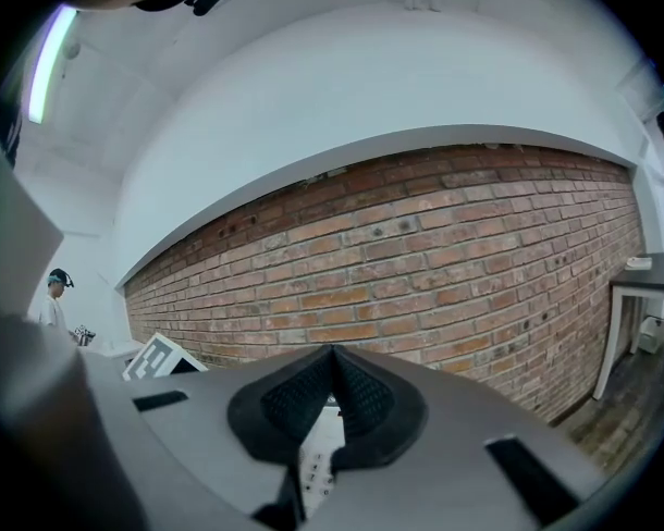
closer one? the spot at 255,144 / the spot at 221,359
The spot at 255,144.
Which lies at the greater depth: the spot at 419,377 or the spot at 384,270?
The spot at 384,270.
Camera-to-spot at 305,337 range (cm)?
Approx. 54.7 cm.
Please tell me the depth of the spot at 277,119 as seen from the camera. (Unit: cm)
Approx. 44.5 cm.
how far is the spot at 277,119 from the spot at 463,293 in real life
(Unit: cm)
Approx. 84.1 cm.
What's the distance to the spot at 463,293 from the camera position (cm)?
Approx. 42.3 cm.
